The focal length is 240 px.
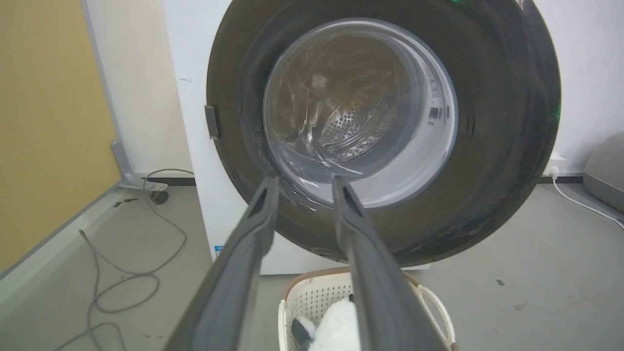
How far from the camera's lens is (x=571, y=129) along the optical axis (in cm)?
107.5

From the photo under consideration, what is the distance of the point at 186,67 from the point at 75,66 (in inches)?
26.64

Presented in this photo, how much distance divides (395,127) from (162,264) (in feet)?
2.48

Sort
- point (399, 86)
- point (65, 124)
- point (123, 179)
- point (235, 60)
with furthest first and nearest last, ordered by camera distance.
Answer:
point (123, 179) → point (65, 124) → point (399, 86) → point (235, 60)

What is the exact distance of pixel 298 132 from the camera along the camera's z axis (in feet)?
1.69

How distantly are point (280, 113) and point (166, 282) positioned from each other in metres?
0.58

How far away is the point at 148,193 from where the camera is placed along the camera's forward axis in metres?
1.02

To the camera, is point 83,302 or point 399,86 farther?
point 83,302

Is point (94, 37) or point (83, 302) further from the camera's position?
point (94, 37)

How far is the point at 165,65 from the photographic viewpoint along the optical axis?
862mm

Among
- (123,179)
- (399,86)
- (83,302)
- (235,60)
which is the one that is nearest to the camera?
(235,60)

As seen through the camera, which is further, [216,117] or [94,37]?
[94,37]

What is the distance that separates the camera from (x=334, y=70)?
0.45 meters

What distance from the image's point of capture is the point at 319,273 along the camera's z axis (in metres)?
0.52

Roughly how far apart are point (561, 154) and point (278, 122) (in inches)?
58.32

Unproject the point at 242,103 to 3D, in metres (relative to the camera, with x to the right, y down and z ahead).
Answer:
(-0.119, -0.118, 0.421)

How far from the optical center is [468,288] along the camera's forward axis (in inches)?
26.24

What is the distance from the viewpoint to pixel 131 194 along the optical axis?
1.03m

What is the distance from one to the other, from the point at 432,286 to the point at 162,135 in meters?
1.12

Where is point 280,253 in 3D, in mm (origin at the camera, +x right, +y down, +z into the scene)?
(-77, 214, 616)

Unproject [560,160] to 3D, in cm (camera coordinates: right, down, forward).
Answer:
(124.4, -4.8, 112.5)

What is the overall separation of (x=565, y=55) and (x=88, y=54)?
1.83 meters

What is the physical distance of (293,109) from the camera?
0.48m
